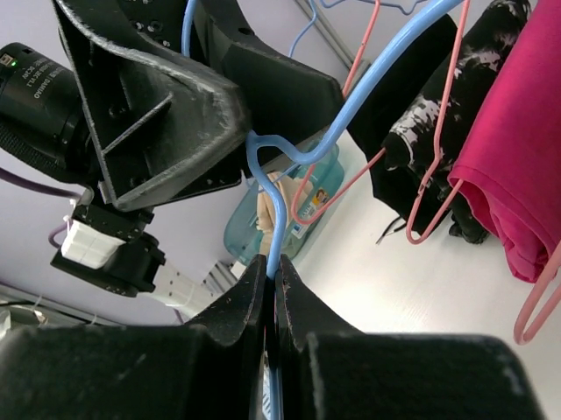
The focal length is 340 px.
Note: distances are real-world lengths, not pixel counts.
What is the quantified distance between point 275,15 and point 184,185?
36.54 inches

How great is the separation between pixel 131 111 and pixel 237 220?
835mm

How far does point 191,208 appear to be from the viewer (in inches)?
37.09

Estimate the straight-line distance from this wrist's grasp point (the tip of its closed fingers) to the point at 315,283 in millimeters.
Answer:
610

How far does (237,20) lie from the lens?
0.498 feet

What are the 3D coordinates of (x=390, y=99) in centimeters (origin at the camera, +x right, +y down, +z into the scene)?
(14.5, -15.0, 45.0)

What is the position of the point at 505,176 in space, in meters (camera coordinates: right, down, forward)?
(0.204, -0.033, 0.308)

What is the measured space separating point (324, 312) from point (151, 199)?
81mm

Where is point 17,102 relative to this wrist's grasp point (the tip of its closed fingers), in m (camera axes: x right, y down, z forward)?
(-0.146, -0.083, 0.045)

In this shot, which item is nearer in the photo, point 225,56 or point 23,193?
point 225,56

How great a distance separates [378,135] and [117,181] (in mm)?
381

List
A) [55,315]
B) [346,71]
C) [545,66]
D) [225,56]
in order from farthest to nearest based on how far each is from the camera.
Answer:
[346,71], [55,315], [545,66], [225,56]

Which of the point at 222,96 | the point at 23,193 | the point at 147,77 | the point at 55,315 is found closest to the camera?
the point at 222,96

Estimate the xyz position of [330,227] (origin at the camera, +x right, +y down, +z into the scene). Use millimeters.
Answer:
(116, 35, 794)

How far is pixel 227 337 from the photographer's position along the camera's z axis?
2.49 inches

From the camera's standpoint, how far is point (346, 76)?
1.069 metres

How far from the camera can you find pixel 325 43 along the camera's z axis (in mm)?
993

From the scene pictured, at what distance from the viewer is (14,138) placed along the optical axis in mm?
207

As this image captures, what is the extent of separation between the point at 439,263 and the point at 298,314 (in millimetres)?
563

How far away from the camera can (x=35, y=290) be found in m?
0.815

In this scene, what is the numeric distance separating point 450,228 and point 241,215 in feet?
1.831

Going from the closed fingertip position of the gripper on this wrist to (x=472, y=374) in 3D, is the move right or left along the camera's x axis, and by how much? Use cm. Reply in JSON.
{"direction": "right", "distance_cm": 2.1}

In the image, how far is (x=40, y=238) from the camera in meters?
0.786

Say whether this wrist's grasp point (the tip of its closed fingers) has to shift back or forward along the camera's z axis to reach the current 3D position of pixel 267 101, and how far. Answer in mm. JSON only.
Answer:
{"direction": "back", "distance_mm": 19}

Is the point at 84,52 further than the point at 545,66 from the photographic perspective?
No

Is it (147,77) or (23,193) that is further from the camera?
(23,193)

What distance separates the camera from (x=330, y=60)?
1.022m
